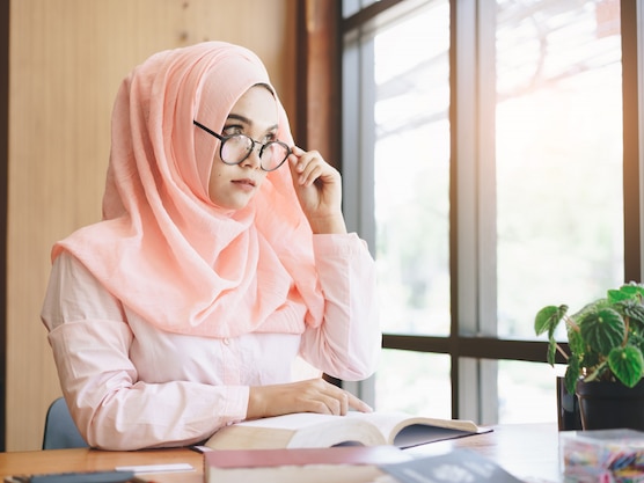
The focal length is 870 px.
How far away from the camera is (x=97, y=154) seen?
9.47 feet

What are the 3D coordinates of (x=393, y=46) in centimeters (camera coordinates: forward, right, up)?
(309, 25, 69)

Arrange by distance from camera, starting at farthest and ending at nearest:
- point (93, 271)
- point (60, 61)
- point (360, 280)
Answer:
1. point (60, 61)
2. point (360, 280)
3. point (93, 271)

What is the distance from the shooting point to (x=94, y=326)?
147 cm

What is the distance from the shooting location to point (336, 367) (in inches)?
72.3

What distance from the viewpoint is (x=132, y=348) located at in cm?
156

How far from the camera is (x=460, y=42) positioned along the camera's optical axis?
8.72ft

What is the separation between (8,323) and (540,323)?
6.45 feet

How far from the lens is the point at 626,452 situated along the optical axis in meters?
0.90

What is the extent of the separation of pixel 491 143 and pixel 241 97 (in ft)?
3.63

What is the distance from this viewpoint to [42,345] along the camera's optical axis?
275 cm

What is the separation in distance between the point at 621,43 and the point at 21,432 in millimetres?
2064

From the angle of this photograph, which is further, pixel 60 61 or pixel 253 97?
pixel 60 61

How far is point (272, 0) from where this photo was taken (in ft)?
10.7

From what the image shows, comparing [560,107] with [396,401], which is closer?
[560,107]

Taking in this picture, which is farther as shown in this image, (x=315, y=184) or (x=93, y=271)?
(x=315, y=184)

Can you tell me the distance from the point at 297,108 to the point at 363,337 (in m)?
1.59

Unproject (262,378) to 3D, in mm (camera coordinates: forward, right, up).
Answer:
(1675, -115, -263)

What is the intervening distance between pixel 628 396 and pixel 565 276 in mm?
1239

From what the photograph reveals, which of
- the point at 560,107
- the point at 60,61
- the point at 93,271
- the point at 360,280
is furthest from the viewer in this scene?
the point at 60,61

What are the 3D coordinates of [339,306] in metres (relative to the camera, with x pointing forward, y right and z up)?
(1.80, 0.04, -0.13)

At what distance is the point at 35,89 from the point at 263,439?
1954 millimetres

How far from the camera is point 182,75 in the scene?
1.73 metres
